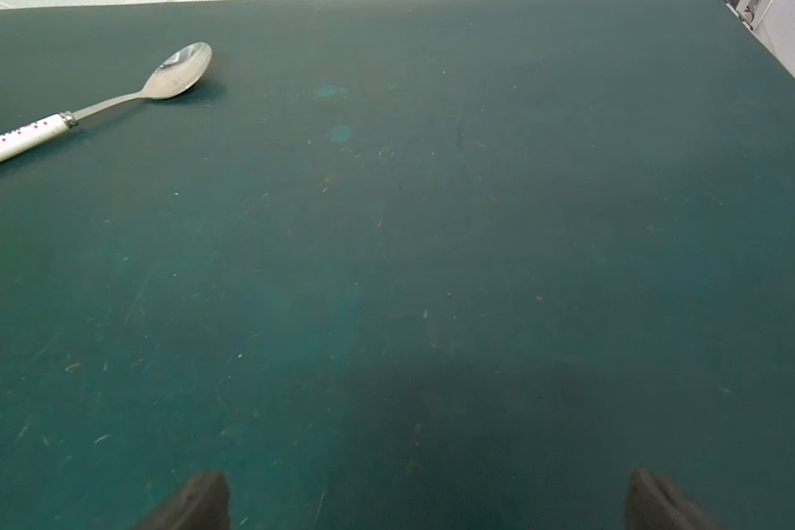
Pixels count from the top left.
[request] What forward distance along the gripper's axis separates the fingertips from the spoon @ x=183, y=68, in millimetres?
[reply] ~256mm.
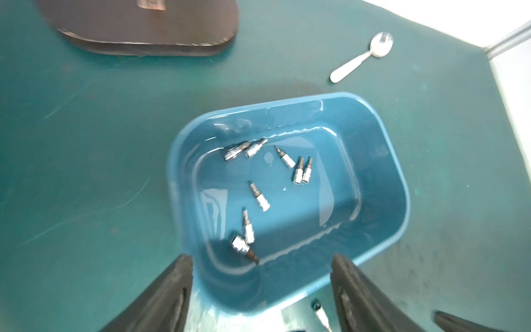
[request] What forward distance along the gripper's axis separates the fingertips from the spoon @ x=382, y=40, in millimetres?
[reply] ~348mm.
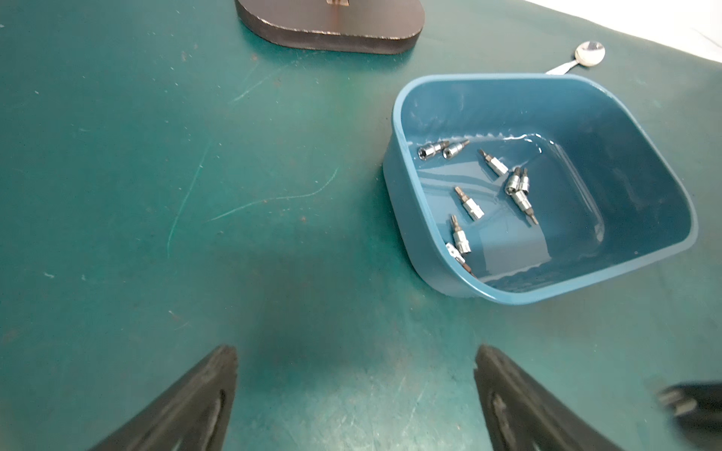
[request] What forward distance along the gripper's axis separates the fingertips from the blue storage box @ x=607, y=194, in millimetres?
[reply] ~167mm.
